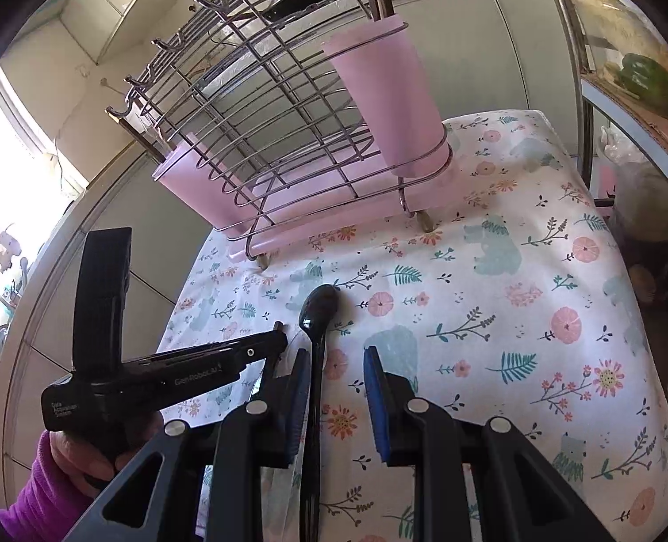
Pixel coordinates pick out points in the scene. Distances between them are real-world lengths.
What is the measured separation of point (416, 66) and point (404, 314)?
0.17 meters

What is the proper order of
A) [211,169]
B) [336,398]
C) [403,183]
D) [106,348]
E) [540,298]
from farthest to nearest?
[211,169] > [403,183] > [336,398] > [540,298] > [106,348]

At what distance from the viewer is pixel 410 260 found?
0.21 m

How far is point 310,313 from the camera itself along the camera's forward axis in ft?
0.69

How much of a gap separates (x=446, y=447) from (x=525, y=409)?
0.09 metres

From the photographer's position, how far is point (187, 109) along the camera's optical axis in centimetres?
83.2

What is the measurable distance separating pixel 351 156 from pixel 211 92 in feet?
3.19

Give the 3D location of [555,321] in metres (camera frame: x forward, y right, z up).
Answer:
(0.120, 0.130, -0.027)

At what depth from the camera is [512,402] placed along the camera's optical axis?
10.9 cm

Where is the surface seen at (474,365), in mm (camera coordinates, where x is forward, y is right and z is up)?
(134, 80, -53)

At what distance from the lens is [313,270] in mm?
254

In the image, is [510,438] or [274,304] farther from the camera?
[274,304]

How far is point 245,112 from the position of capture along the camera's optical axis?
920 millimetres

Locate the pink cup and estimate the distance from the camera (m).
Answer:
(389,98), 0.148 m

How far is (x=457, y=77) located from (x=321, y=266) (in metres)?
0.84

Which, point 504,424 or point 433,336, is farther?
point 433,336

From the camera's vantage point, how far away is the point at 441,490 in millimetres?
42

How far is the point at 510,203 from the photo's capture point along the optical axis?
0.18 meters
